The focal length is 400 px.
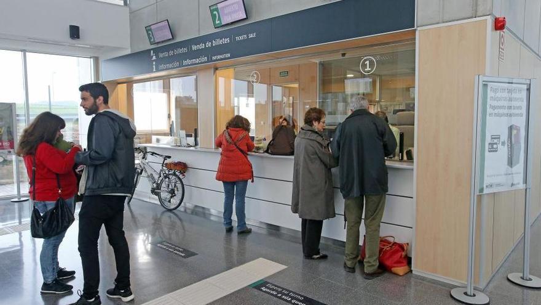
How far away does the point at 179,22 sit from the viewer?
253 inches

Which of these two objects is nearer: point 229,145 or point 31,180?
point 31,180

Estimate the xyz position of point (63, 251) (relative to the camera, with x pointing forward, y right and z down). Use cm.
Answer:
(443, -231, 110)

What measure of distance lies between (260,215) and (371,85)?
2.25m

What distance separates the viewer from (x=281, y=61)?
5.64m

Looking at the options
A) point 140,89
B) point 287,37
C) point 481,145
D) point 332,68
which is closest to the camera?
point 481,145

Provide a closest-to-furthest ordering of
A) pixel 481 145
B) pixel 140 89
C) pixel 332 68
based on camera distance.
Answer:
pixel 481 145 < pixel 332 68 < pixel 140 89

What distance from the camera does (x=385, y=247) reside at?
3883 mm

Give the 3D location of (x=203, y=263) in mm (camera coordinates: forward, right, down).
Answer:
(4078, -683, 1133)

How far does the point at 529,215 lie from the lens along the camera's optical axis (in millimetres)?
3410

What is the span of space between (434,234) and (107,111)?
2.96 metres

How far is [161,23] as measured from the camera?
6.60m

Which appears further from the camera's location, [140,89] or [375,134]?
[140,89]

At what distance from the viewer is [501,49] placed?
3.44m

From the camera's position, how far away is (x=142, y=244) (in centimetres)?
470

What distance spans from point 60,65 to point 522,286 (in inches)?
335

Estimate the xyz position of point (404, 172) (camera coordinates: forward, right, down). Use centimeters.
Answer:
(391, 131, 19)

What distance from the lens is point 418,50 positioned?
11.8 ft

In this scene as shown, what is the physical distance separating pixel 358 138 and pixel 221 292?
1813 mm

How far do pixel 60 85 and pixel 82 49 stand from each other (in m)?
1.01

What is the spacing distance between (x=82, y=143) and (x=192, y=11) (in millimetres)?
4399

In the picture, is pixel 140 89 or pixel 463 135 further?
pixel 140 89

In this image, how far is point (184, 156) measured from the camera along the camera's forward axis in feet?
21.4
